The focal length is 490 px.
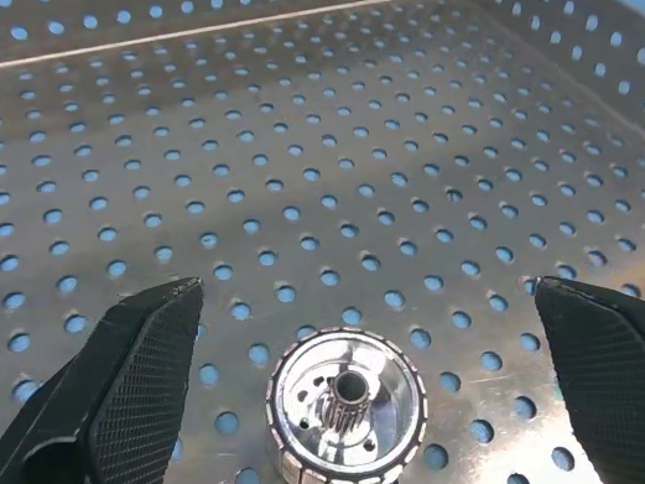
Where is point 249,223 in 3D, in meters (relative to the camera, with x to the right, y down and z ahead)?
(-0.034, -0.009, 0.227)

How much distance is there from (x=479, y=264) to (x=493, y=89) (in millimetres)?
132

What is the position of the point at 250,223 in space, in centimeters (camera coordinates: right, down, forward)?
(-3.4, -0.9, 22.7)

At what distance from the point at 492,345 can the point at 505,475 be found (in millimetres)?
50

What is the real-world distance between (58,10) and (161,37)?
57mm

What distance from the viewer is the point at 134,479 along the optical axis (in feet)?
0.222

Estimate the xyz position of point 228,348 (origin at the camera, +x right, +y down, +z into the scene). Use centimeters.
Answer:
(-3.7, 4.1, 18.9)

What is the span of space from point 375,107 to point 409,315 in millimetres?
133

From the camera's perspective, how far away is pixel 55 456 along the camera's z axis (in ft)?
0.183

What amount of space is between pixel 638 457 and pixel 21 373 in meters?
0.185

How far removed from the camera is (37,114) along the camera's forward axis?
250 mm

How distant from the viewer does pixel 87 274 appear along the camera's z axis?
20.0 centimetres

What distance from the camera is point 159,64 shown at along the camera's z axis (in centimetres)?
27.9

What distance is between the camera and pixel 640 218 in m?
0.251

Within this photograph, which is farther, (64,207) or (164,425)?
(64,207)

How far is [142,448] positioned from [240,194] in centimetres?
17.5

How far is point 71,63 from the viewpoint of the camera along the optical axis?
0.273 meters

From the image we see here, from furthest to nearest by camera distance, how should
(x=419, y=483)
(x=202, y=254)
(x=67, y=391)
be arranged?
1. (x=202, y=254)
2. (x=419, y=483)
3. (x=67, y=391)

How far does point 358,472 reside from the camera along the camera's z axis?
0.135 meters

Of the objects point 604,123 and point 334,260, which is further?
point 604,123

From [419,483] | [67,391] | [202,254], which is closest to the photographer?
[67,391]

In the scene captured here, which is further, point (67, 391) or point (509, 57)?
point (509, 57)

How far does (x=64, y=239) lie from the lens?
208mm
